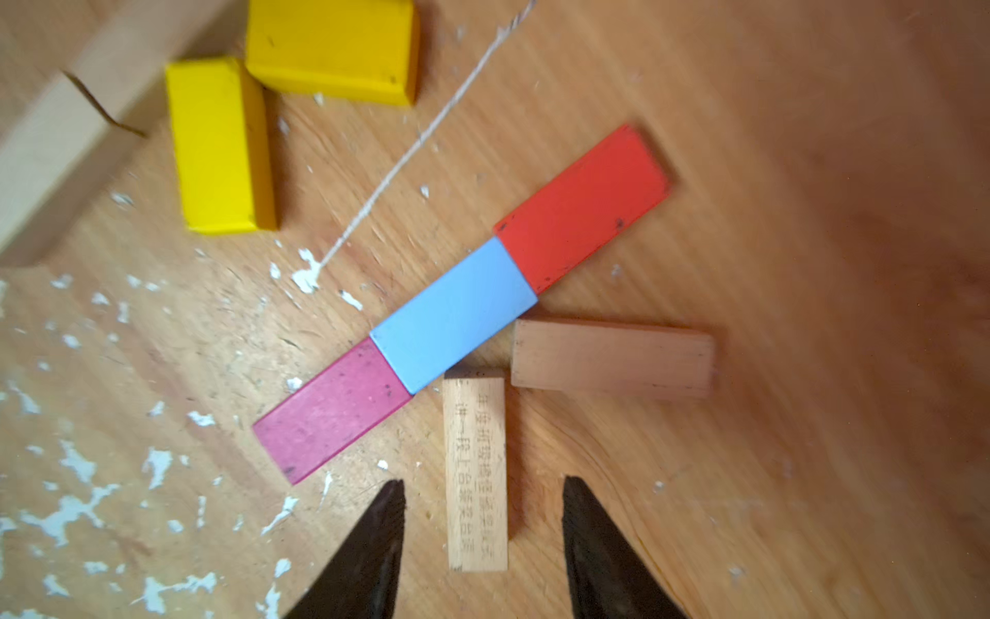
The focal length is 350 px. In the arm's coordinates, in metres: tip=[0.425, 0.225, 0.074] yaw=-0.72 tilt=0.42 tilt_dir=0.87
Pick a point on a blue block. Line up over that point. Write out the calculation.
Blue block: at (479, 297)
Going straight down, the gripper lands at: (487, 433)
Gap right in the image ≈ -0.003 m
Gap up in the image ≈ 0.051 m
Image right, in the arm's axes = (cos(yaw), sin(yaw)) = (cos(-0.72), sin(-0.72)) = (0.752, -0.659)
Image up, in the arm's axes = (-sin(yaw), cos(yaw)) = (0.659, 0.752)
Move = gap right × image right + gap up × image up = -0.003 × (0.752, -0.659) + 0.051 × (0.659, 0.752) = (0.031, 0.040) m
Target = tip + move = (0.425, 0.225) + (0.031, 0.040) = (0.456, 0.265) m
Distance to move = √(0.031² + 0.040²) = 0.051 m
Lined up before moving (within 0.02 m)? 0.051 ≥ 0.02, so no
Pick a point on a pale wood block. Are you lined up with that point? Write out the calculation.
Pale wood block: at (472, 388)
Going straight down, the gripper lands at: (487, 433)
Gap right in the image ≈ -0.005 m
Gap up in the image ≈ 0.017 m
Image right, in the arm's axes = (cos(yaw), sin(yaw)) = (cos(-0.72), sin(-0.72)) = (0.752, -0.659)
Image up, in the arm's axes = (-sin(yaw), cos(yaw)) = (0.659, 0.752)
Move = gap right × image right + gap up × image up = -0.005 × (0.752, -0.659) + 0.017 × (0.659, 0.752) = (0.007, 0.016) m
Target = tip + move = (0.425, 0.225) + (0.007, 0.016) = (0.432, 0.241) m
Distance to move = √(0.007² + 0.016²) = 0.017 m
Lined up (within 0.02 m)? 0.017 < 0.02, so yes
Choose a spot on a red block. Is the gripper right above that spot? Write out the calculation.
Red block: at (613, 185)
Going straight down, the gripper lands at: (487, 433)
Gap right in the image ≈ 0.046 m
Gap up in the image ≈ 0.088 m
Image right, in the arm's axes = (cos(yaw), sin(yaw)) = (cos(-0.72), sin(-0.72)) = (0.752, -0.659)
Image up, in the arm's axes = (-sin(yaw), cos(yaw)) = (0.659, 0.752)
Move = gap right × image right + gap up × image up = 0.046 × (0.752, -0.659) + 0.088 × (0.659, 0.752) = (0.093, 0.036) m
Target = tip + move = (0.425, 0.225) + (0.093, 0.036) = (0.518, 0.261) m
Distance to move = √(0.093² + 0.036²) = 0.100 m
Lined up (within 0.02 m)? 0.100 ≥ 0.02, so no
